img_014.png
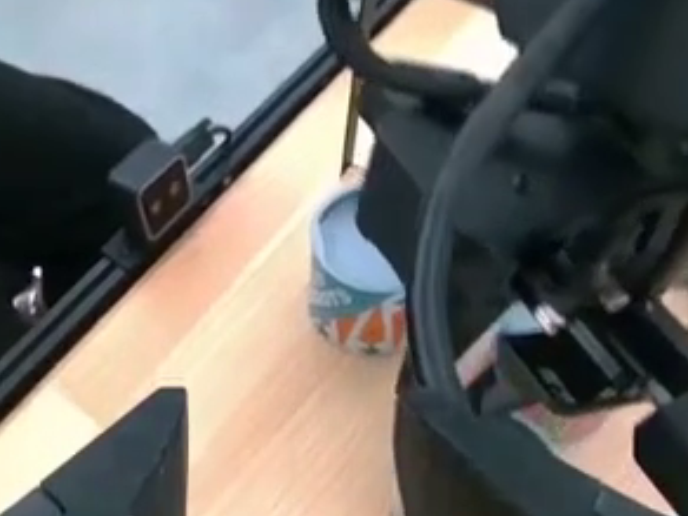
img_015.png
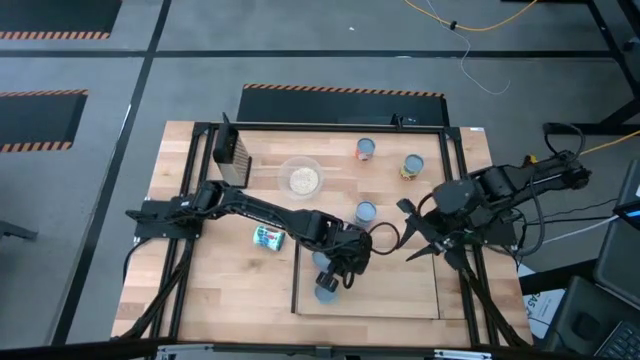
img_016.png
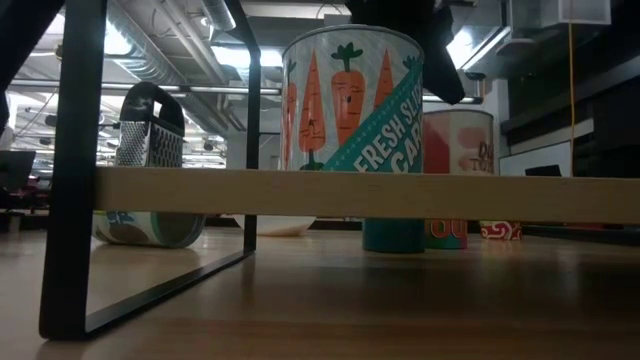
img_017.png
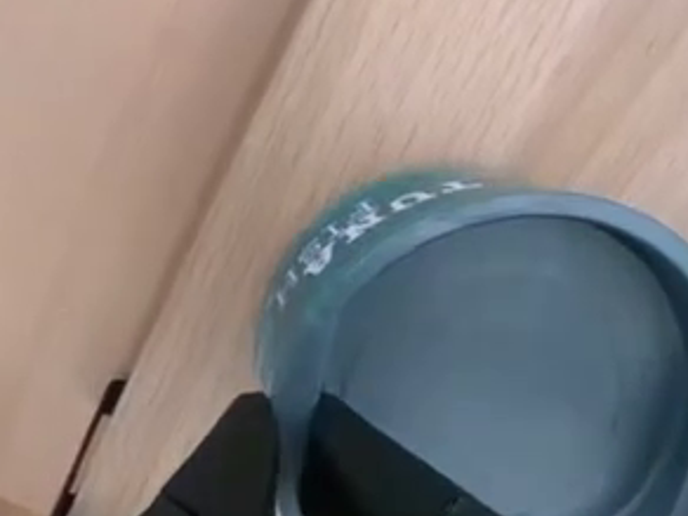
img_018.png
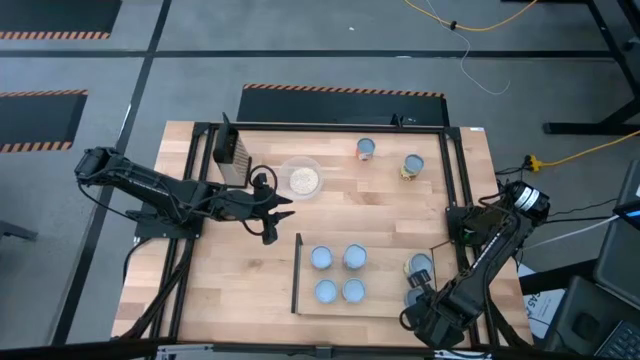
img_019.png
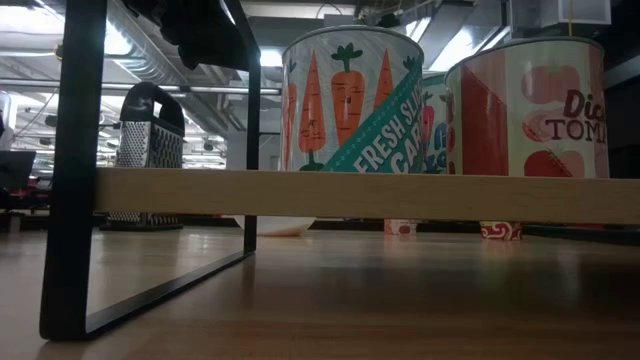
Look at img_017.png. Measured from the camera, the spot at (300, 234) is 12.7 centimeters away.
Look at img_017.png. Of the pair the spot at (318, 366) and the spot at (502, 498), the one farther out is the spot at (502, 498).
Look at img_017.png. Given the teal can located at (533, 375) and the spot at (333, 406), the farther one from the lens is the teal can located at (533, 375).
